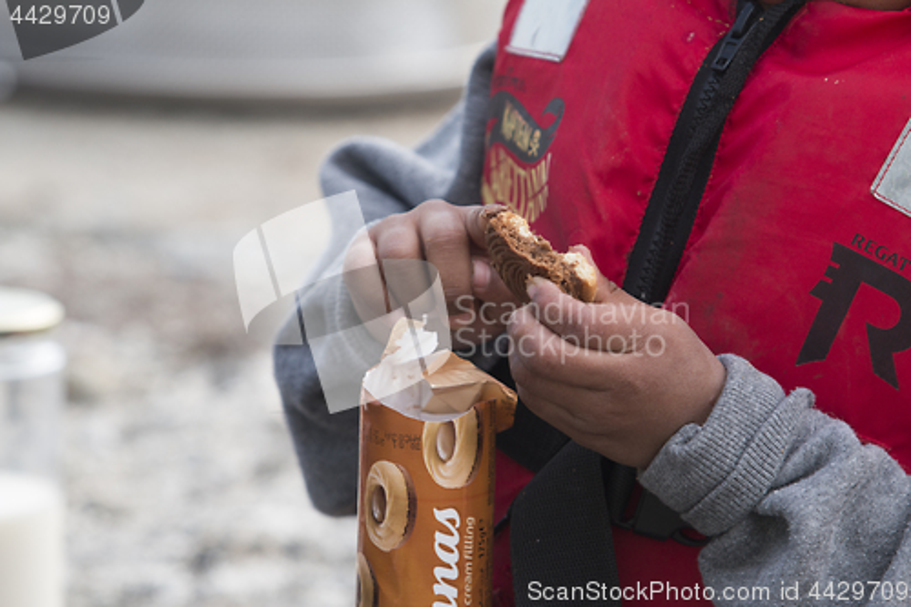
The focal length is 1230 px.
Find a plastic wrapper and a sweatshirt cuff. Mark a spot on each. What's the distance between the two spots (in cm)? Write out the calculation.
Plastic wrapper: at (427, 474), depth: about 50.4 cm
Sweatshirt cuff: at (727, 451), depth: about 50.0 cm
Difference in the image plane: about 12.3 cm
Depth difference = 50.4 - 50.0 = 0.4 cm
Straight-line distance = sqrt(difference in the image plane^2 + depth difference^2) = sqrt(12.3^2 + 0.4^2) = 12.3 cm
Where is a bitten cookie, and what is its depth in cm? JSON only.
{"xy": [534, 259], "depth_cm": 50.7}
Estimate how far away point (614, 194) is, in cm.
58.9
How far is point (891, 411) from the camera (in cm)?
52.1
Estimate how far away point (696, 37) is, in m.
0.579
